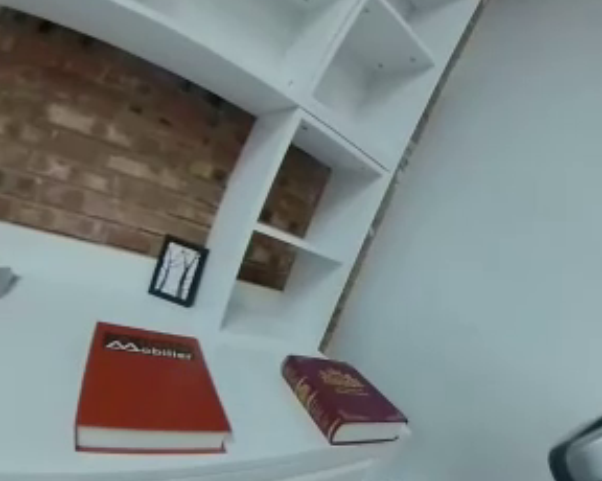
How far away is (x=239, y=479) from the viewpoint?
1.091 ft

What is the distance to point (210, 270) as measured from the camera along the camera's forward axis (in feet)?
2.551

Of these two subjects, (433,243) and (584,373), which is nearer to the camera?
(584,373)

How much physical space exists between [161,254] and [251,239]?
0.934ft

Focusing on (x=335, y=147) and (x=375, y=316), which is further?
(x=375, y=316)

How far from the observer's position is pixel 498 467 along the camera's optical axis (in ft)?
1.850

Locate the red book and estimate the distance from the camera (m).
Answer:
[151,390], 0.361 m

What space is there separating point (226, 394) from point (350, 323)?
783 mm

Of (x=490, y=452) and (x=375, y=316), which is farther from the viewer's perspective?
(x=375, y=316)

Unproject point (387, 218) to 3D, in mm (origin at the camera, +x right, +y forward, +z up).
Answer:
(327, 1211, 93)

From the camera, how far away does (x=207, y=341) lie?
633 mm

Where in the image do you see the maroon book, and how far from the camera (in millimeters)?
(345,398), 487 millimeters

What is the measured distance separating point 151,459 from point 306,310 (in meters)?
0.616

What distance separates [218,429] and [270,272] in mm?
741

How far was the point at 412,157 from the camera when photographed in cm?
122.0

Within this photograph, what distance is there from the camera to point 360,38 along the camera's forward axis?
33.21 inches

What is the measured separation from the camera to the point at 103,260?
2.447ft

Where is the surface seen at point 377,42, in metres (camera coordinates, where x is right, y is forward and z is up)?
(0.176, 0.824, 0.543)

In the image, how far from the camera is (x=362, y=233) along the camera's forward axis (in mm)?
819
